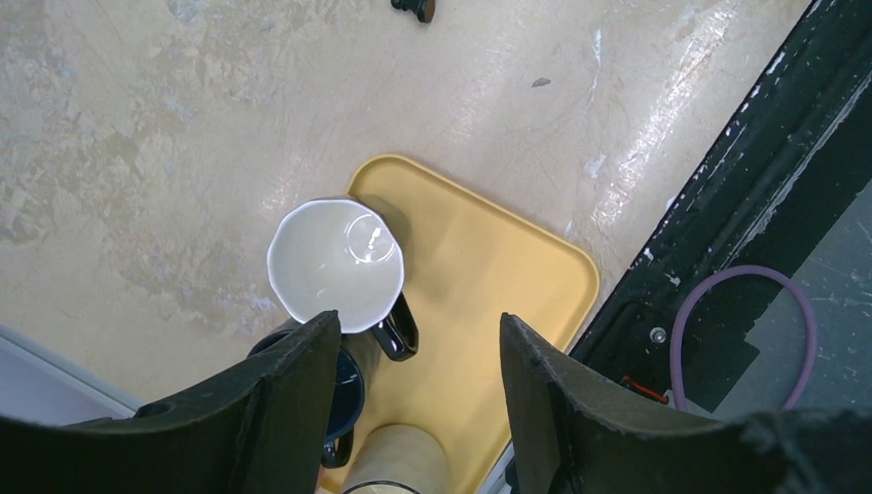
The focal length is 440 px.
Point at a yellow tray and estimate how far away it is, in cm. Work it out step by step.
Pixel: (492, 267)
Edges: (372, 429), (492, 204)
Span in the image = √((492 − 372)² + (429 − 204)²) = 255 px
Actual span ≈ 23.1 cm
Distance from the camera = focal length × actual span ÷ span in the image = 440 × 23.1 ÷ 255 = 39.9 cm
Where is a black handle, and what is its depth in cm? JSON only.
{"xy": [395, 331], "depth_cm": 28.4}
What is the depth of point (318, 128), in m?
0.363
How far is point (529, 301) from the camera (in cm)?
37.3
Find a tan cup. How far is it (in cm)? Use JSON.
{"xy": [401, 462], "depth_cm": 33.9}
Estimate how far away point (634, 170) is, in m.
0.351
